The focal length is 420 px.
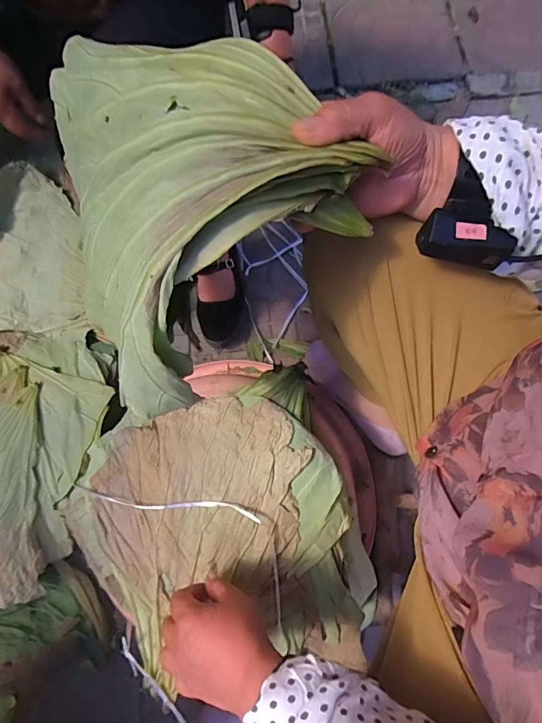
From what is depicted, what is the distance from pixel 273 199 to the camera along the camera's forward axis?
27.4cm

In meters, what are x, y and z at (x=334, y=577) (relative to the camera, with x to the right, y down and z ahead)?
(0.079, 0.267, 0.524)

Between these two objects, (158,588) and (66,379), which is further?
(66,379)

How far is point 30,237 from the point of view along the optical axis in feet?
2.623

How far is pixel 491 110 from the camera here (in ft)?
3.464

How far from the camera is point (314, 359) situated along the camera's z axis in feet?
2.607

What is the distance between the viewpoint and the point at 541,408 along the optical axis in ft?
0.879

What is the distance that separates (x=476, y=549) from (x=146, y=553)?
1.334ft

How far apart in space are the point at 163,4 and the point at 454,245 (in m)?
0.513

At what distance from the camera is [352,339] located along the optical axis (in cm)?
43.4

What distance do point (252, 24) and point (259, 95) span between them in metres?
0.349

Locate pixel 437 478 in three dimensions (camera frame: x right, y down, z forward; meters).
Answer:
(0.140, 0.099, 0.356)

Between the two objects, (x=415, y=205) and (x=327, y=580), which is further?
(x=327, y=580)

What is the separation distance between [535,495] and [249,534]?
0.351m

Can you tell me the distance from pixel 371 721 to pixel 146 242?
0.361m

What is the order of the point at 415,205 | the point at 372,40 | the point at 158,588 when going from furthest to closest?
the point at 372,40, the point at 158,588, the point at 415,205

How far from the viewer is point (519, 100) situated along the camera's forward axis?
1035 mm

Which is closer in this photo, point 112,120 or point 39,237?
point 112,120

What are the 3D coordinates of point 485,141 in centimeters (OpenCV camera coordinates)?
(15.6, -16.0, 30.8)

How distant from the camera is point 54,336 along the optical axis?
82.2 cm

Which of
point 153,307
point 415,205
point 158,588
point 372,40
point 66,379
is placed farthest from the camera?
point 372,40

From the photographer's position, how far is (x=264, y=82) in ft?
0.994

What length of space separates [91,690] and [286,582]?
0.408m
